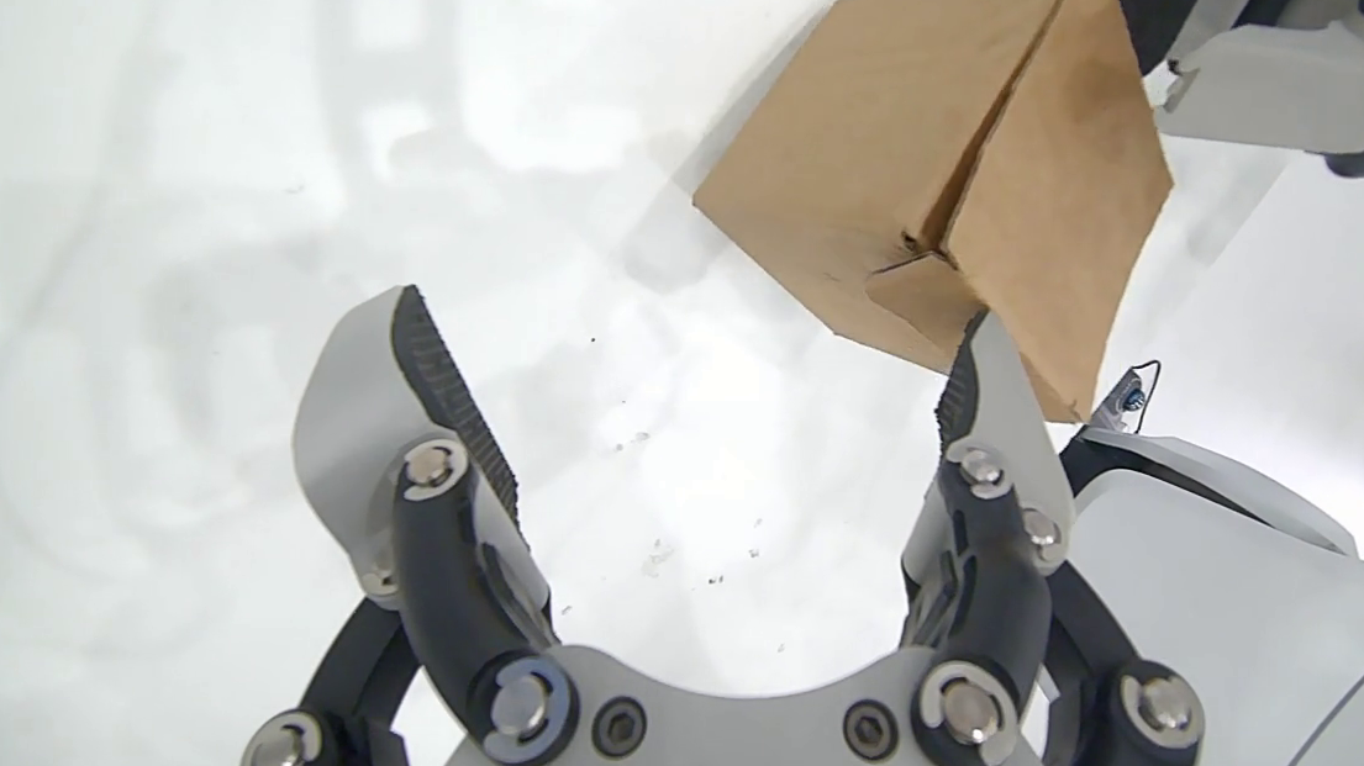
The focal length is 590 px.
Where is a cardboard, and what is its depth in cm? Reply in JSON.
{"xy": [953, 151], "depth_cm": 11.5}
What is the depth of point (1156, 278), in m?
0.315
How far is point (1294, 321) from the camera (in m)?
2.123
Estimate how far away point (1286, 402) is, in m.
2.355
